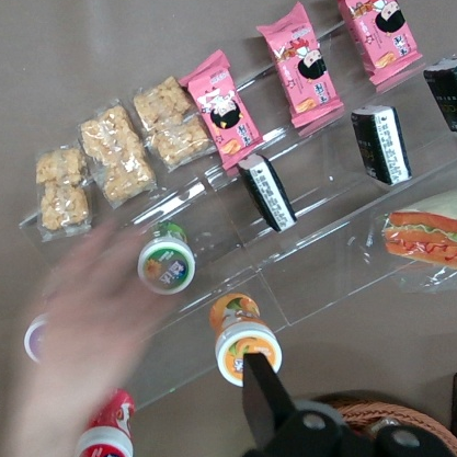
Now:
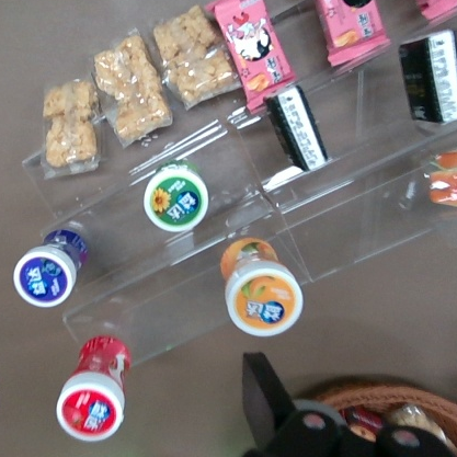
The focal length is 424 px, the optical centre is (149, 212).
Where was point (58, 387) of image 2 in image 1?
hidden
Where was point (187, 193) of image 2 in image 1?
[176, 261]
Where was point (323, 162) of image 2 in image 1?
[293, 223]
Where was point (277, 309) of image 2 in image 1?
hidden
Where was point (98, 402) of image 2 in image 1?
[110, 454]
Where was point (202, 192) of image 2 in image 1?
[188, 260]
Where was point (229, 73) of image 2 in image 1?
[205, 140]
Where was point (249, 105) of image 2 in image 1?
[224, 165]
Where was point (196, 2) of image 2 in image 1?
[171, 73]
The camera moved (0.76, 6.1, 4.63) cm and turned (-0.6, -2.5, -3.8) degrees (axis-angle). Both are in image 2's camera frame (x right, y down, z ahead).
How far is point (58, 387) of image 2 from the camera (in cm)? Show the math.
Same point in image 1: hidden, so can't triangulate
Depth by eye ≈ 60.7 cm
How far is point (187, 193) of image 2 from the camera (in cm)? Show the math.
Same point in image 1: (176, 261)
Lens distortion: small
Corrected for the turn = (176, 261) rotated by (0.6, 2.5, 3.8) degrees = (191, 259)
Shift in y = 259 - 193 = 66 px
Pixels from centre = 259 - 212 = 47 px
Depth = (focal length * move down - pixels from centre * move ahead) / shift = (424 * 6.1 - 47 * 4.63) / 66 = (2586.4 - 217.61) / 66 = 2368.79 / 66 = 35.9 cm
